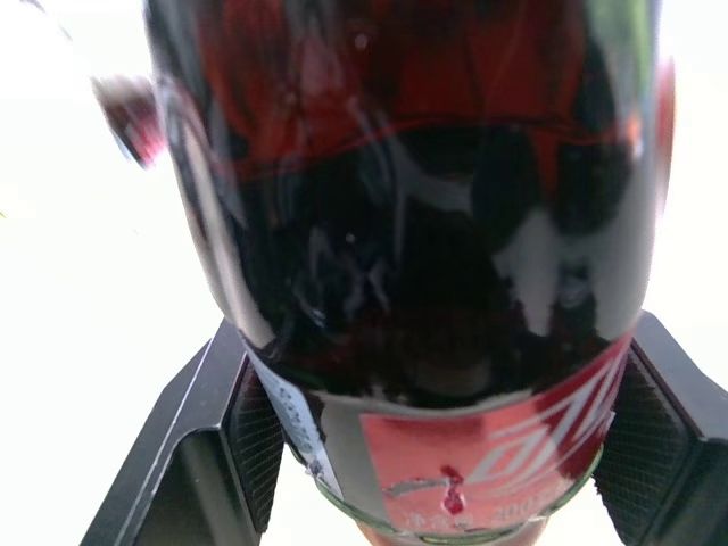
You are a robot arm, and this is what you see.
[request] what's the real distance the surface at (619, 461) to the surface at (223, 340)
I need it in centimeters. Just the number.
[reply] 6.3
[request] what's the real distance the surface at (331, 477) to the surface at (378, 524)
I need it in centimeters. Just the number.
[reply] 1.1
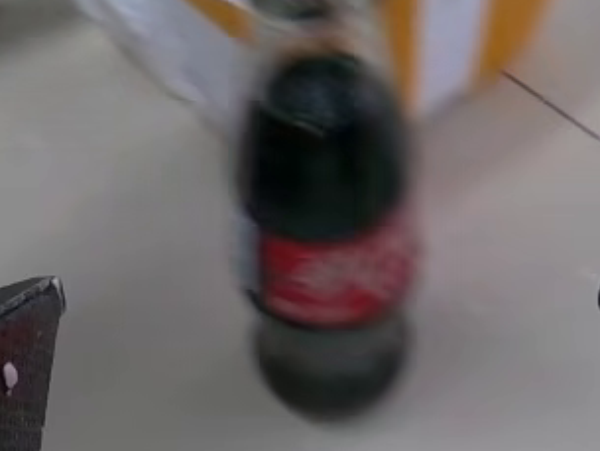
[request] what's the real distance the surface at (278, 327) to the surface at (384, 71)
I need it in centimeters. Just the number.
[reply] 8.6
[request] what's the real distance the surface at (360, 440) to the surface at (79, 69)
I need it in centimeters. Just the number.
[reply] 24.4
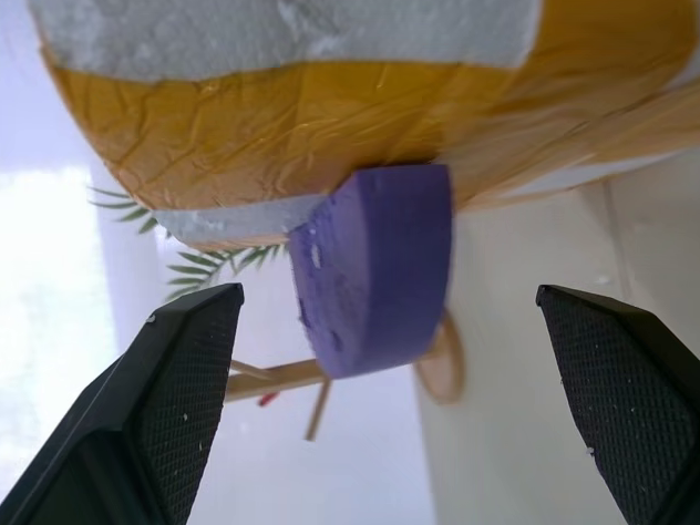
[request] what's the real distance the surface at (552, 319) to the surface at (613, 390)
I need it in centimeters. Just the number.
[reply] 2.5
[request] what's the real distance the surface at (656, 479) to the surface at (640, 418)
I need it in centimeters. Just the number.
[reply] 0.9
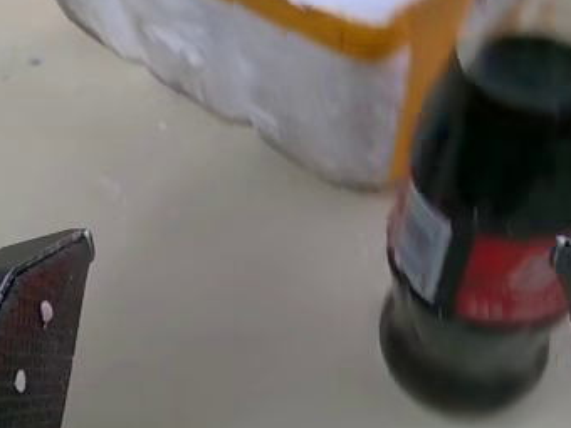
[request] what's the real distance the surface at (34, 83) to the surface at (61, 314)
I need it in centimeters. Just the number.
[reply] 32.1
[request] what's the real distance the surface at (561, 73) to the surface at (459, 240)
I need it in centimeters. Just the number.
[reply] 4.5
